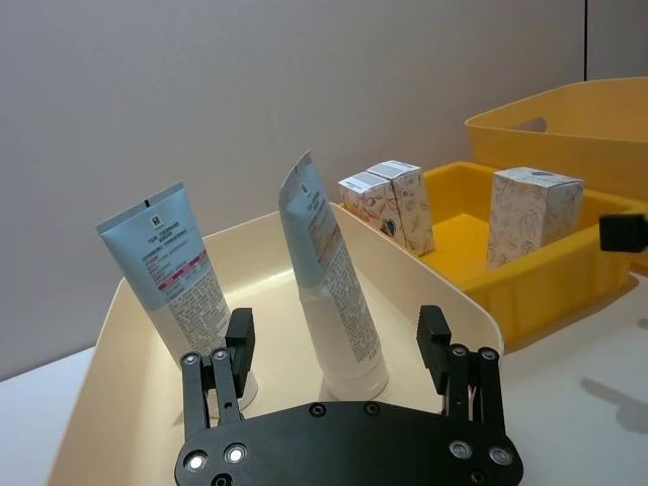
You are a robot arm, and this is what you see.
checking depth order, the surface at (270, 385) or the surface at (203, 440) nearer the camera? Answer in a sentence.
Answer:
The surface at (203, 440) is the nearer one.
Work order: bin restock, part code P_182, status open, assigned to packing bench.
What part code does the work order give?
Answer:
P_182
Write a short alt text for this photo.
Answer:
Robot gripper over bin of tubes
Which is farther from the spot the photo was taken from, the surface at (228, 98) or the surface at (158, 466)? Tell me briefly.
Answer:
Farther: the surface at (228, 98)
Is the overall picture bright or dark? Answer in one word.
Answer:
Bright
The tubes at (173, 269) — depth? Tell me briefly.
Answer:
Somewhere near 27.0 cm.
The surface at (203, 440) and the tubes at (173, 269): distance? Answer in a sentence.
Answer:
That's roughly 17.2 cm.
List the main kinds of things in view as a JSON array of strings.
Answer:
["squeeze tubes", "patterned boxes", "cream bin", "yellow bins", "black gripper"]
